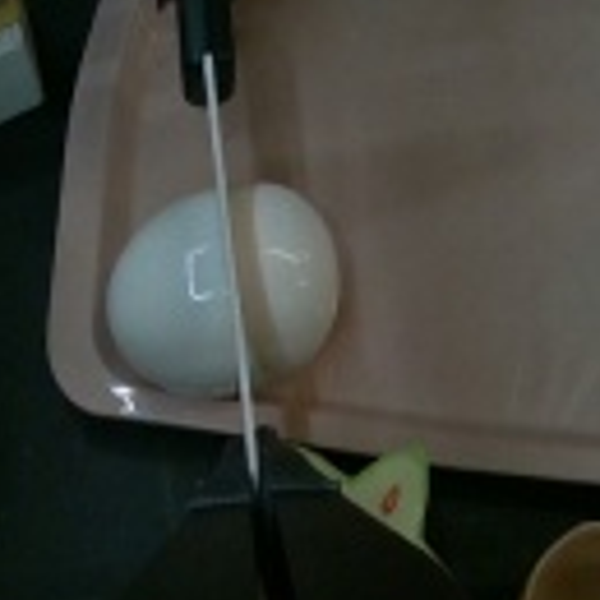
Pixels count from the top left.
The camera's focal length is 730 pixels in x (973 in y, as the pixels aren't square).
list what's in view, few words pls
shiny white rounded object, pinkish tray, thin white strip, black gripper parts, green piece with a red mark

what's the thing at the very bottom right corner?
It's part of a tan, round-edged object, mostly cut off by the frame.

Estimate the camera's range to the point at <265, 274>. (in mm) A rough figure will do. Digits only.
186

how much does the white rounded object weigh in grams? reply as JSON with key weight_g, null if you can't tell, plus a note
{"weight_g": null, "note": "can't tell weight from a photo"}

